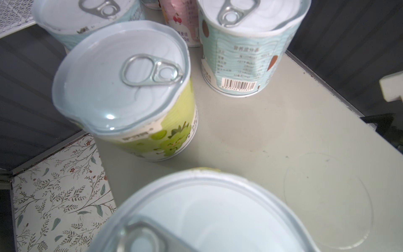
I'm trying to aim at the green-labelled can at (122, 82) — tell me the sideways and up/down shift.

left: 4.3 cm, up: 7.3 cm

Give me the range from the camera to the green-labelled can at (122, 82).

7.8 cm

